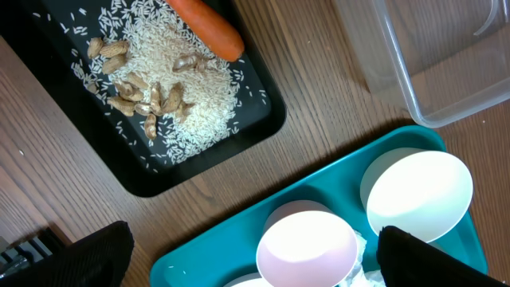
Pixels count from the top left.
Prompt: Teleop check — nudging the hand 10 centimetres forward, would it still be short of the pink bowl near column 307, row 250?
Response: yep

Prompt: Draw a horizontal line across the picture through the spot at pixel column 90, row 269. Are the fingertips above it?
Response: yep

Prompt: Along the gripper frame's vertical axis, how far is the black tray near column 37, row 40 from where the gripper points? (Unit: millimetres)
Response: up: 54 millimetres

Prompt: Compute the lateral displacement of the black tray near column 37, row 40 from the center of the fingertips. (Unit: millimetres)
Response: left: 208 millimetres

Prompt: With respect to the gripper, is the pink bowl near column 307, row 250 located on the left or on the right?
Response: right

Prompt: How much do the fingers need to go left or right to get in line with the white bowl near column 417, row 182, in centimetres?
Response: right: 20.1 centimetres

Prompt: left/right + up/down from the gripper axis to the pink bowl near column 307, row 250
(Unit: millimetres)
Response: right: 70 millimetres and down: 210 millimetres

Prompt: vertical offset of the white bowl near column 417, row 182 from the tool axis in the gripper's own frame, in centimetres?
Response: down: 11.1 centimetres

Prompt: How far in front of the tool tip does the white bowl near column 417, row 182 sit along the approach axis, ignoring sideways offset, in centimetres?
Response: 19.7 centimetres

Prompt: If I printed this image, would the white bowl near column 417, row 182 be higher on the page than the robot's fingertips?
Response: yep

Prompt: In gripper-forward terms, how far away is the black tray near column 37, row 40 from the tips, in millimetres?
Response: 193 millimetres

